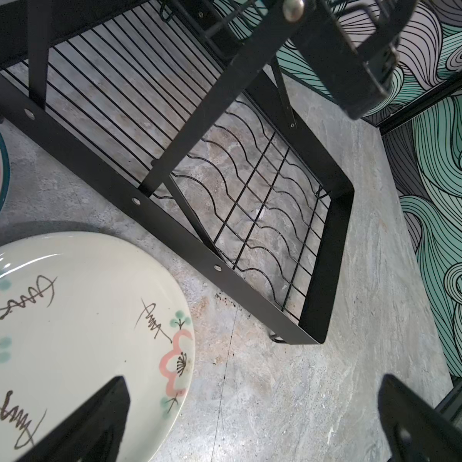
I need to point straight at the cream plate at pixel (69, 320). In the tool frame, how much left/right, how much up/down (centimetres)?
left: 15.6 centimetres, down: 7.1 centimetres
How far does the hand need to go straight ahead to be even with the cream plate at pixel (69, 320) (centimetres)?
10.9 centimetres
